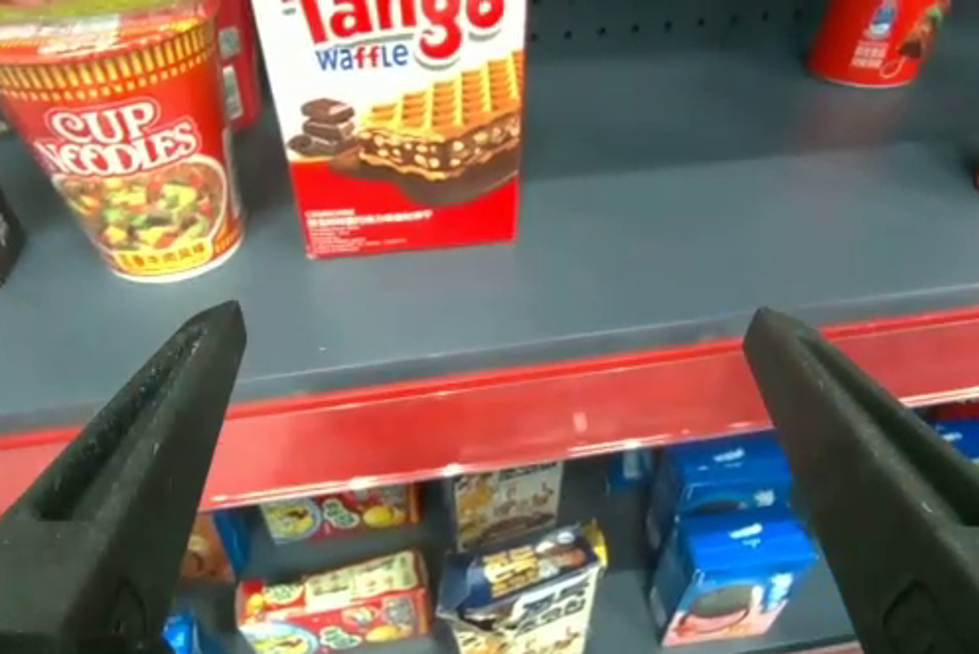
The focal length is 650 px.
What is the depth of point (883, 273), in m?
0.283
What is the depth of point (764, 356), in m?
0.116
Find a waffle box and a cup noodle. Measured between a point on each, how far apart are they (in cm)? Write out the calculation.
Waffle box: at (387, 119), depth ≈ 25.7 cm
Cup noodle: at (111, 129), depth ≈ 23.5 cm
Gap in the image plane ≈ 10.0 cm
Depth gap = 25.7 − 23.5 = 2.2 cm
Straight-line distance = √(gap in the image plane² + depth gap²) = √(10.0² + 2.2²) = 10.2 cm
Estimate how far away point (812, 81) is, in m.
0.422
